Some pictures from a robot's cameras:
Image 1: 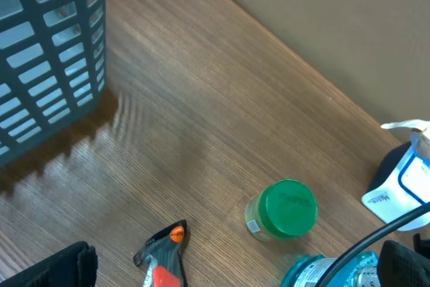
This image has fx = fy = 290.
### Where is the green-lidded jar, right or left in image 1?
right

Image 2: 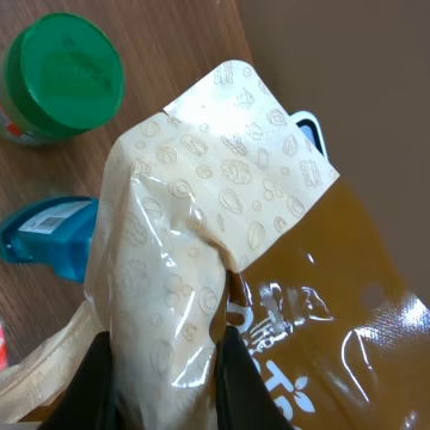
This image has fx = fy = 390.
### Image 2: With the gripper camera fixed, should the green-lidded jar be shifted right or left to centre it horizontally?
right

